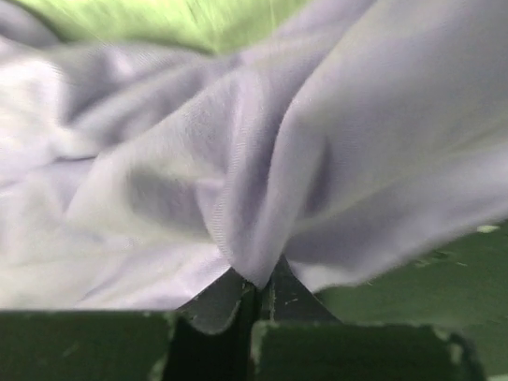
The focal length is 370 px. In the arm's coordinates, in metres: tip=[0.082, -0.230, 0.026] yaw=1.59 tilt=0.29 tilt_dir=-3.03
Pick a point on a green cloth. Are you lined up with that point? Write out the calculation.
Green cloth: at (210, 15)
Spot straight below the gripper: (268, 230)
Gap right in the image ≈ -0.018 m
Gap up in the image ≈ 0.083 m
Image right, in the arm's axes = (cos(yaw), sin(yaw)) = (cos(1.59), sin(1.59)) = (-0.019, 1.000)
Image up, in the arm's axes = (-sin(yaw), cos(yaw)) = (-1.000, -0.019)
Move = gap right · image right + gap up · image up = -0.018 · (-0.019, 1.000) + 0.083 · (-1.000, -0.019) = (-0.083, -0.020) m
Goal = tip + move = (0.082, -0.230) + (-0.083, -0.020) = (-0.001, -0.250) m
Length of the move = √((-0.083)² + (-0.020)²) = 0.085 m
Lined up (within 0.02 m)? 0.085 ≥ 0.02, so no
